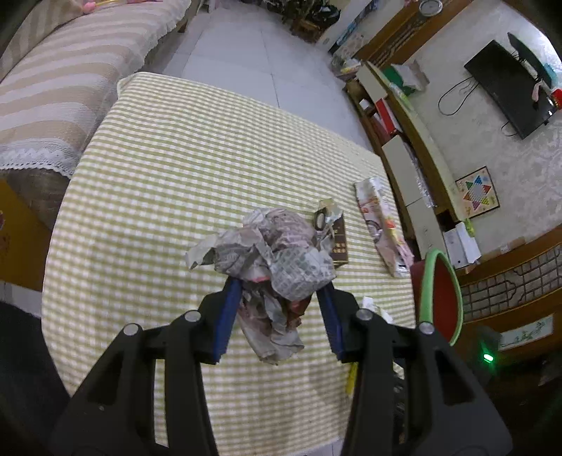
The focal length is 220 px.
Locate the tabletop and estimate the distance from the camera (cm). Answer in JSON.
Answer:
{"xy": [158, 182], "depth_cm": 20.4}

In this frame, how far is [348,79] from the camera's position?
1.876 meters

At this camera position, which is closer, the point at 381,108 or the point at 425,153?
the point at 425,153

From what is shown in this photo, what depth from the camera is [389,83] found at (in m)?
1.371

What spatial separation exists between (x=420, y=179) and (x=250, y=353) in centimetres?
137.6

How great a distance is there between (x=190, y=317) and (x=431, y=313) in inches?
16.44

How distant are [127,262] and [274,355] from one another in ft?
0.502

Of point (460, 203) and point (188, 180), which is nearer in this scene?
point (188, 180)

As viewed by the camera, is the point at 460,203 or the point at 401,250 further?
the point at 460,203

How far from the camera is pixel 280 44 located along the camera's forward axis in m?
1.691

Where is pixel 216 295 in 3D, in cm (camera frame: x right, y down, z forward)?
(-2.8, 3.4, 9.0)

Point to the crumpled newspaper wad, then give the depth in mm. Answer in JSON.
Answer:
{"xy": [270, 253], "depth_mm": 99}

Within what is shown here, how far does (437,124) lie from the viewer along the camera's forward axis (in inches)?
50.90

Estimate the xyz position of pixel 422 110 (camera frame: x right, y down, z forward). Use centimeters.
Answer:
(123.9, -95.9, 140.4)

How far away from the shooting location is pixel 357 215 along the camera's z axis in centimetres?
34.0

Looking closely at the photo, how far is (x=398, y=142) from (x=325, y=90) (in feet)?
2.536

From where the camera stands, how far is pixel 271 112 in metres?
0.340

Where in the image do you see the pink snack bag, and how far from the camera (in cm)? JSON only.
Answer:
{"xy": [381, 228], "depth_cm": 32.5}

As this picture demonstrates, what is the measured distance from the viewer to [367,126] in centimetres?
152.5

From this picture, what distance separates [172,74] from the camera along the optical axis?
872mm

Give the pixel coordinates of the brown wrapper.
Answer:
[337,239]
